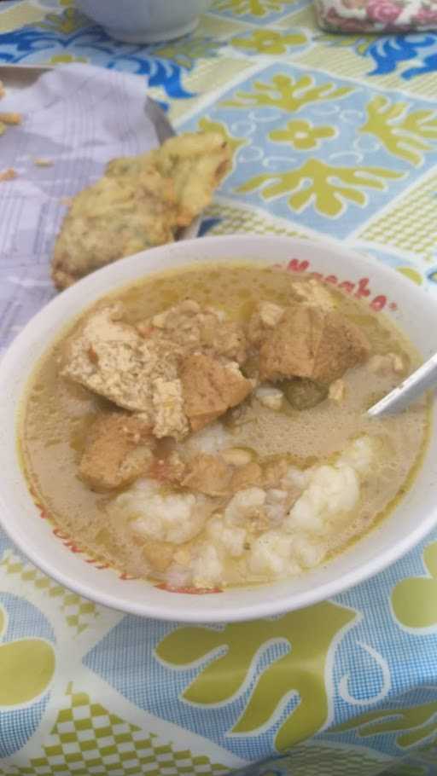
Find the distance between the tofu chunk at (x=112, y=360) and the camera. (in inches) 16.1 in
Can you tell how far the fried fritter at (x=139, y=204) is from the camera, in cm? 51.0 cm
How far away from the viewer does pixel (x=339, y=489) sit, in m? 0.363 m
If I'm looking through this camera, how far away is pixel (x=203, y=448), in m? 0.391 m
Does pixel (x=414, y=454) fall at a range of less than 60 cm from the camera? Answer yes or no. yes
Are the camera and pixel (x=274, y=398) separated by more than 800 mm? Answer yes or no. no
